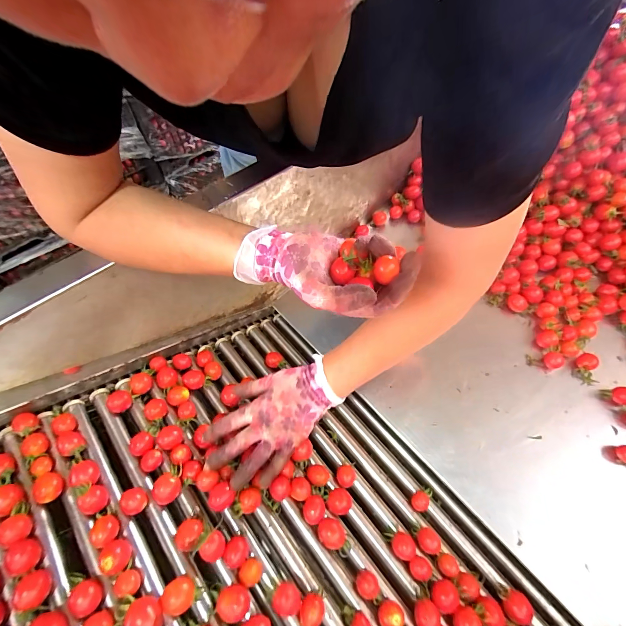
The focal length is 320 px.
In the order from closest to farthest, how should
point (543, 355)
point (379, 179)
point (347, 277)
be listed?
1. point (347, 277)
2. point (543, 355)
3. point (379, 179)

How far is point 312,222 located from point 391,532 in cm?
46.6

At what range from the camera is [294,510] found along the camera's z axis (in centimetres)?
40.2

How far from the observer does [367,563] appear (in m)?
0.379

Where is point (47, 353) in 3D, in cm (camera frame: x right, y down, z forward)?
(-30.7, 4.6, 37.2)

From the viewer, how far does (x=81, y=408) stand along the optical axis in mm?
425

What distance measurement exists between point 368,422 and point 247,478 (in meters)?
0.219

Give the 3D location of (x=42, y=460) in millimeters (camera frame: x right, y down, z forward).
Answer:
(-304, 166, 362)

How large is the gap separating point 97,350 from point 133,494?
184 mm

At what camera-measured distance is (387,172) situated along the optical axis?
1.941 ft

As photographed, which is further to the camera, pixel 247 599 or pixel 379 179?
pixel 379 179

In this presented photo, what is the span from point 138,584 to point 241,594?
0.331 ft

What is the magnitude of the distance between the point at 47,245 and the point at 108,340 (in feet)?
3.023

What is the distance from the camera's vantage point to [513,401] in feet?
1.575

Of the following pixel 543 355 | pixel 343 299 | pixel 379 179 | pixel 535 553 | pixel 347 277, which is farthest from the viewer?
pixel 379 179

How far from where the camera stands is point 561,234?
0.558 metres

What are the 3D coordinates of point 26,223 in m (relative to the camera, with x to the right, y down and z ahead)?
(-0.865, -0.269, 0.971)

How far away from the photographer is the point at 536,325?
0.535 metres

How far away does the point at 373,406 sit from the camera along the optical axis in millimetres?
504

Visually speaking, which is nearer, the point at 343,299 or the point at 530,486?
the point at 343,299

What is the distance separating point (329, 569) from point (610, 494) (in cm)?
37.7

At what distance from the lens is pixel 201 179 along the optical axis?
1274 millimetres

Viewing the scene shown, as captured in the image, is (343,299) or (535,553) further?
(535,553)
